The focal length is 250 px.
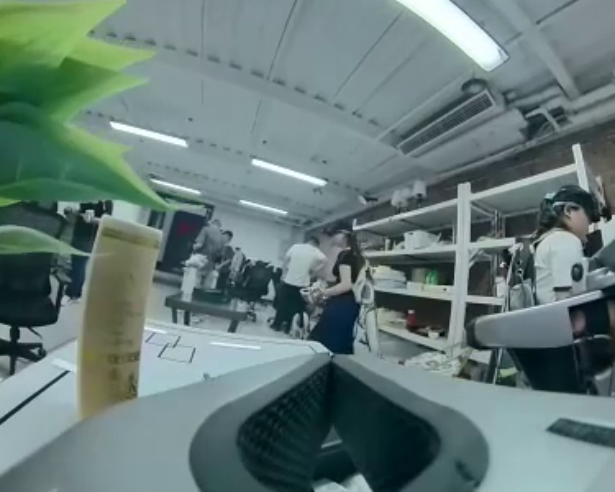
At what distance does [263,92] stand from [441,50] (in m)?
1.81

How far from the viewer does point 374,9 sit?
1348mm

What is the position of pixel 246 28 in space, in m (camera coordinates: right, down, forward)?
(-0.605, -1.939, 1.755)

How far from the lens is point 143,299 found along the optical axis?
0.532ft

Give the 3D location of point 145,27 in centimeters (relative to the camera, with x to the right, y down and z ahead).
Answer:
(-172.1, -213.8, 174.4)

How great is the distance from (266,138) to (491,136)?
312.2cm

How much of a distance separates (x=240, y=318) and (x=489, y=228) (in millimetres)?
2618

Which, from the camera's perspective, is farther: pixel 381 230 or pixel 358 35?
pixel 381 230

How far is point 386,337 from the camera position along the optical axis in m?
3.04

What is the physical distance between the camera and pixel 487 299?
1.62 meters

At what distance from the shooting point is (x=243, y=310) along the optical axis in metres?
2.02

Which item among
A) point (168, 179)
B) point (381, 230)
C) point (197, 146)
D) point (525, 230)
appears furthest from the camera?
point (168, 179)

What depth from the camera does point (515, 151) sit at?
1.98 metres

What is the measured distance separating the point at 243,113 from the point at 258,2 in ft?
5.70

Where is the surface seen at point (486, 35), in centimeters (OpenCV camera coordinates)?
(107.9, -130.1, 97.6)

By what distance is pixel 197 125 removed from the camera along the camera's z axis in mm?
3609

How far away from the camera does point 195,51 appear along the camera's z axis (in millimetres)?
2084

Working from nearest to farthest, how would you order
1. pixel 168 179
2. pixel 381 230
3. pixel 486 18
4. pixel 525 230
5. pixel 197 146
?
pixel 486 18 → pixel 525 230 → pixel 381 230 → pixel 197 146 → pixel 168 179

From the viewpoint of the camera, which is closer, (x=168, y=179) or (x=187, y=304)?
(x=187, y=304)

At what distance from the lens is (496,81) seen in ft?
5.32

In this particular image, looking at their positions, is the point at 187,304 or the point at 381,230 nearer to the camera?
the point at 187,304

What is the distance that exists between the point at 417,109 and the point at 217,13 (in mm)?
2154

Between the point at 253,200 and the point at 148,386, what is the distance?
16.596 ft
